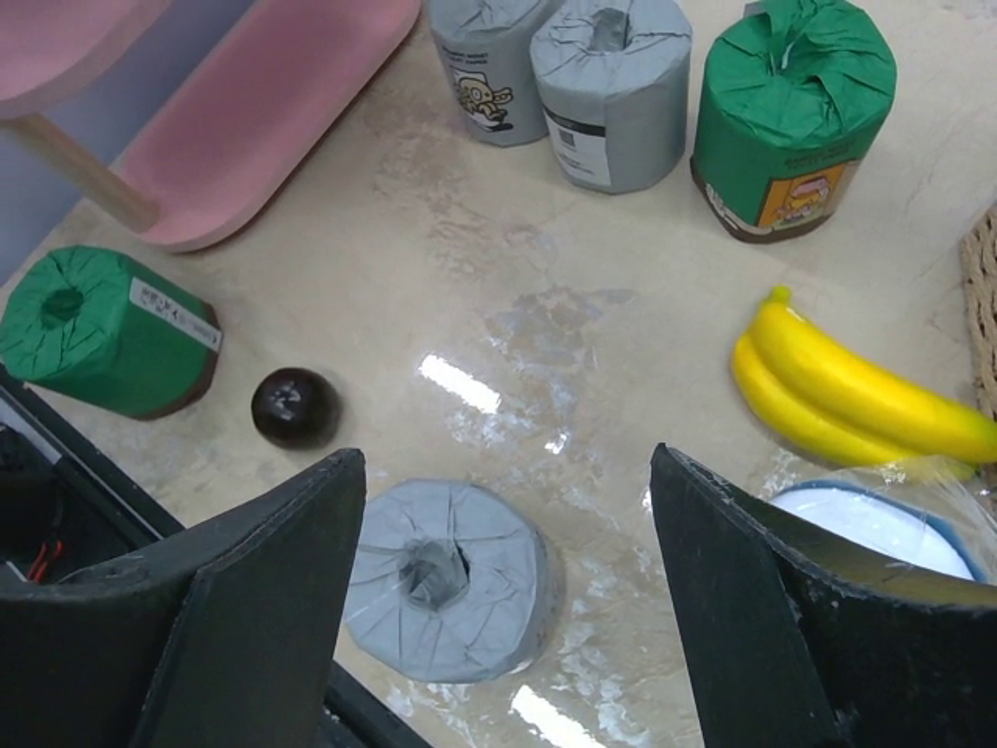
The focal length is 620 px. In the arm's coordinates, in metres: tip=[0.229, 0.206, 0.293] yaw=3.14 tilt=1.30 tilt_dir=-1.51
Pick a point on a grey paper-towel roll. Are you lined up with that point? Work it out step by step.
Grey paper-towel roll: pixel (611, 58)
Where the gripper would land if lowered straight down: (605, 579)
Error right in the image ~ 0.034 m
Error up in the image ~ 0.319 m
Image right, in the arm's axes = (cos(yaw), sin(yaw)) = (cos(3.14), sin(3.14)) = (-1.000, 0.002)
Image up, in the arm's axes = (-sin(yaw), cos(yaw)) = (-0.002, -1.000)
Move = error right * image right + error up * image up = 0.034 * (-1.000, 0.002) + 0.319 * (-0.002, -1.000) = (-0.035, -0.319) m
Goal = tip + move = (0.229, 0.206) + (-0.035, -0.319) = (0.194, -0.113) m
Length of the move = sqrt((-0.035)**2 + (-0.319)**2) = 0.321 m
Lined up (within 0.02 m)? 0.321 >= 0.02, so no
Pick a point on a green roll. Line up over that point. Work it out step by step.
Green roll: pixel (98, 331)
Where the gripper would land if lowered straight down: (605, 579)
Error right in the image ~ -0.332 m
Error up in the image ~ 0.161 m
Image right, in the arm's axes = (cos(yaw), sin(yaw)) = (cos(3.14), sin(3.14)) = (-1.000, 0.002)
Image up, in the arm's axes = (-sin(yaw), cos(yaw)) = (-0.002, -1.000)
Move = error right * image right + error up * image up = -0.332 * (-1.000, 0.002) + 0.161 * (-0.002, -1.000) = (0.332, -0.162) m
Goal = tip + move = (0.229, 0.206) + (0.332, -0.162) = (0.561, 0.044) m
Length of the move = sqrt(0.332**2 + (-0.162)**2) = 0.369 m
Lined up before the move (within 0.02 m)? 0.369 >= 0.02, so no
